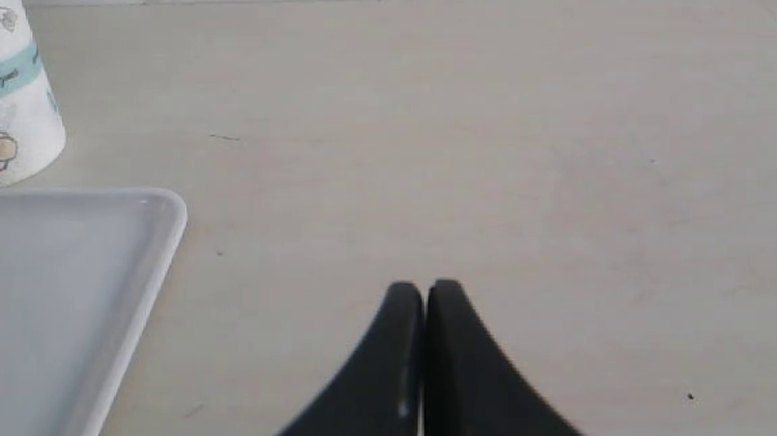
With respect to the roll at <31, 124>, the fingertips show up on the right side of the frame.
Direction to move the gripper sideways, away from the white glossy rectangular tray at <85, 254>: right.
Toward the roll at <31, 124>, the white glossy rectangular tray at <85, 254> must move in the image in this vertical direction: up.
